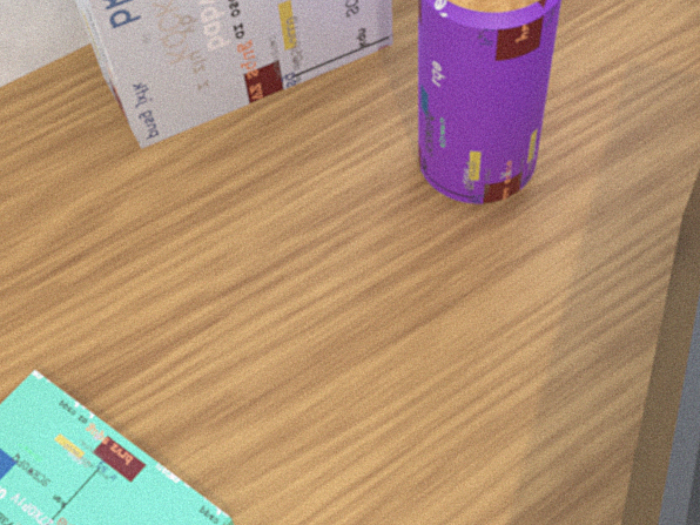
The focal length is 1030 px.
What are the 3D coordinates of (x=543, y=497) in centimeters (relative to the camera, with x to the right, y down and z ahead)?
(8.4, 10.2, 44.7)

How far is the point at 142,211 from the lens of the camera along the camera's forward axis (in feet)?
1.776

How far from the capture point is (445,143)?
1.621 ft

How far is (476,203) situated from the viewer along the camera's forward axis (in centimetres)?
53.2

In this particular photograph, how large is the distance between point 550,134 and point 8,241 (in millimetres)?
289

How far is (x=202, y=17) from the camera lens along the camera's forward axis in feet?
1.678

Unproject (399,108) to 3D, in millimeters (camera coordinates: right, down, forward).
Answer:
(28, -85, 570)

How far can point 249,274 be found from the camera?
20.36 inches

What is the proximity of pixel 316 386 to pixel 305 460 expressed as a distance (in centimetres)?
3.6

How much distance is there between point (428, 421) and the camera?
18.48 inches

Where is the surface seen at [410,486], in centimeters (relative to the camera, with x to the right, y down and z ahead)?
(2.6, 9.8, 45.4)

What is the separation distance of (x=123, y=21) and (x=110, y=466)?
0.206 meters

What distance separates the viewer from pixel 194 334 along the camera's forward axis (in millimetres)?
501

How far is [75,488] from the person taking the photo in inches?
17.50

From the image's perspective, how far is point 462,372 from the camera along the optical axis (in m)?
0.481
